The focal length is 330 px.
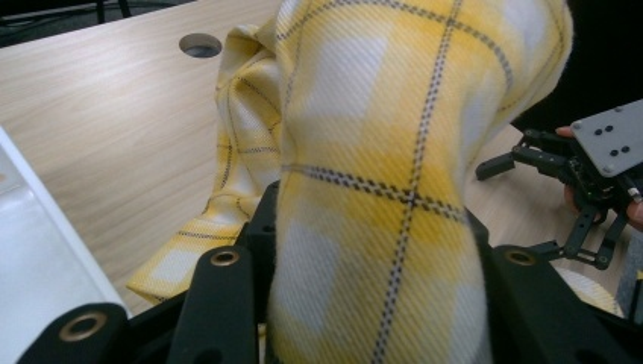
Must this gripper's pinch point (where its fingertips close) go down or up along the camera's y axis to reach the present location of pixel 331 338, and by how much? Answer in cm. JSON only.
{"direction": "down", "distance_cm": 2.1}

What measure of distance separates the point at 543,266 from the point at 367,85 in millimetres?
55

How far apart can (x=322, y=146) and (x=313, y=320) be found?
1.30 inches

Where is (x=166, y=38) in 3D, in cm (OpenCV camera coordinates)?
(-18.4, -17.0, 38.7)

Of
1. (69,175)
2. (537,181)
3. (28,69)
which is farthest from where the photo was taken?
(537,181)

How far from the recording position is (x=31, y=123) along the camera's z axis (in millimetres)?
286

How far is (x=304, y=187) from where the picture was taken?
0.07 m

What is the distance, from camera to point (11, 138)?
274 mm

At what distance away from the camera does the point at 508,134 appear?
0.43 metres

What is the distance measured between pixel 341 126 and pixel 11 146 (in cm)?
23.0

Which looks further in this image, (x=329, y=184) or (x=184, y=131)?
(x=184, y=131)

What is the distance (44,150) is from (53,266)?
0.352 ft

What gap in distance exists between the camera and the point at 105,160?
28.3 centimetres

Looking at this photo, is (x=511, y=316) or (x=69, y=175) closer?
(x=511, y=316)

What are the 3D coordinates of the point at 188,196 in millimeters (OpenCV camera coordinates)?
(-114, 12, 282)

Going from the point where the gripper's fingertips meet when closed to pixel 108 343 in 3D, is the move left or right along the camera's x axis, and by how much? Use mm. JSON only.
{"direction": "left", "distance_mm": 45}

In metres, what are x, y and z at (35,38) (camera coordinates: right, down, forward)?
(-0.972, -0.488, 1.111)

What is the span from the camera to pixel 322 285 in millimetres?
62

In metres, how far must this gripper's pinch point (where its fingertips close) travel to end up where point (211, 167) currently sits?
0.22

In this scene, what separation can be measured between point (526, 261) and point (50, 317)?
270 mm

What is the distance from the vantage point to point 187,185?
0.29 metres

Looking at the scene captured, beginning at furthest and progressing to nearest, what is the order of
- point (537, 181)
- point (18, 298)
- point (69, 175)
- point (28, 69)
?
point (537, 181) → point (28, 69) → point (69, 175) → point (18, 298)

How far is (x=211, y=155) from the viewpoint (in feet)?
1.02

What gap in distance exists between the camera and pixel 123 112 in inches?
12.37

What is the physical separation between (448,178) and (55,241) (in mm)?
282

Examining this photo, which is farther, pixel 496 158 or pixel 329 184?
pixel 496 158

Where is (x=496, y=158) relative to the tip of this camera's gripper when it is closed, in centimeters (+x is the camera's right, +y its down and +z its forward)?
(18.1, -3.3, 24.3)
